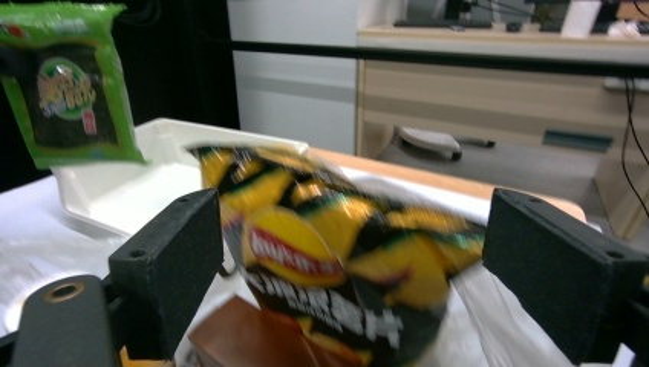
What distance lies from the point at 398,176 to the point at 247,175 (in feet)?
1.417

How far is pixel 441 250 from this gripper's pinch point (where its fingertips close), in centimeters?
4.6

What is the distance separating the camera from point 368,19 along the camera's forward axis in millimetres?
1526

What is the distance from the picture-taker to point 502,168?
1.846 metres

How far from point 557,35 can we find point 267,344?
1.449 m

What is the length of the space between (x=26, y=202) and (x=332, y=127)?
53.62 inches

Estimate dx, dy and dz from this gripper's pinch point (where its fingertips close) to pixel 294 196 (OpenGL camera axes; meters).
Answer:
(-0.023, 0.000, -0.043)

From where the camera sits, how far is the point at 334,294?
0.184 m

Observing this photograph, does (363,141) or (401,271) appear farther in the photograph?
(363,141)

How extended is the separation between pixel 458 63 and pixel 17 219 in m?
1.142

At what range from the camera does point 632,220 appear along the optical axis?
50.69 inches

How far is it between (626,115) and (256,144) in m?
1.335

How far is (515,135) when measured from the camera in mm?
1369

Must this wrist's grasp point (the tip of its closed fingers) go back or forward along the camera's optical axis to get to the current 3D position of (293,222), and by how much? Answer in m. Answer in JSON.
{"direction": "forward", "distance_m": 0.047}

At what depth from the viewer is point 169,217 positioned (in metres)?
0.080

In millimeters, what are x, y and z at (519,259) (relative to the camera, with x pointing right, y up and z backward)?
(50, -19, -84)

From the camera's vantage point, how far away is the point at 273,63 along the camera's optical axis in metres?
1.701

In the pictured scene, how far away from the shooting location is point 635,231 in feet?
4.284

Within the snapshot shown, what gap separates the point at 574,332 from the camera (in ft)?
0.226

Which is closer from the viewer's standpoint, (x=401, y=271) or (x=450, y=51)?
(x=401, y=271)

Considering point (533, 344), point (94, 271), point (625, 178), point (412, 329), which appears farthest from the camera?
point (625, 178)

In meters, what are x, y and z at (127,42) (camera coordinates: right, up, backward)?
(-0.822, 0.593, -1.383)

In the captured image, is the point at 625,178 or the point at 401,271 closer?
the point at 401,271

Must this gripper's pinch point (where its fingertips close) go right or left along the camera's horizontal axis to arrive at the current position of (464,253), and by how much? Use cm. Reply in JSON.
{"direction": "right", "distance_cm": 4.5}

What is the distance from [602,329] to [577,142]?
60.22 inches

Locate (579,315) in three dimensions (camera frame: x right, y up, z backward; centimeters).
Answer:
(5.2, -2.7, -6.8)

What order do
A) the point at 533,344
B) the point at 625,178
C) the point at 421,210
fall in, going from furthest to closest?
the point at 625,178, the point at 533,344, the point at 421,210
